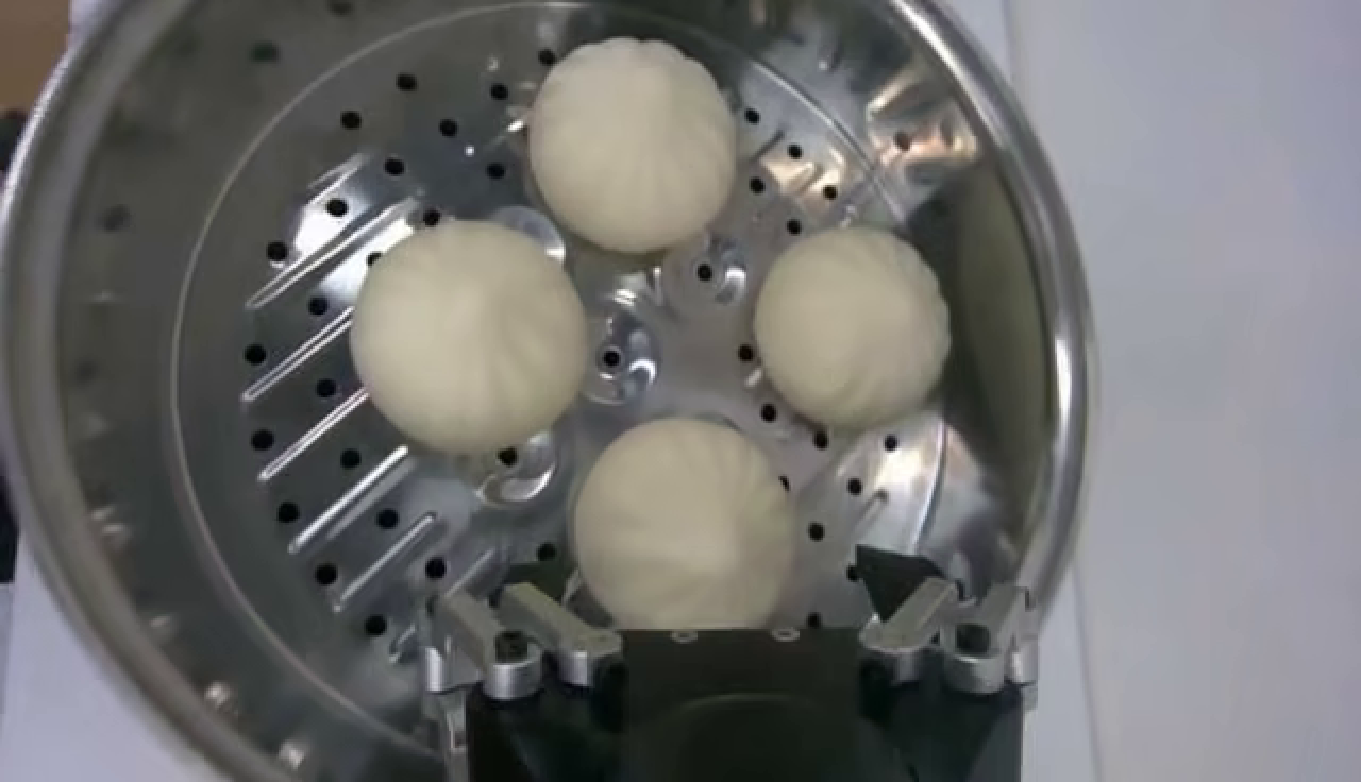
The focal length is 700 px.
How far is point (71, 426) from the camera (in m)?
0.163
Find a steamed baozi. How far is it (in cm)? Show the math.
Pixel: (632, 141)
Edge pixels: (528, 145), (736, 145)
Apparent size = 736 - 528 = 208 px
Actual size ~ 7.2 cm
Depth = focal length * actual size / apparent size = 700 * 7.2 / 208 = 24.2 cm
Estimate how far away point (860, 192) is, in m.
0.282
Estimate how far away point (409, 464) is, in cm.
23.5
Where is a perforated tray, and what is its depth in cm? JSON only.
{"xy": [320, 532], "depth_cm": 22.5}
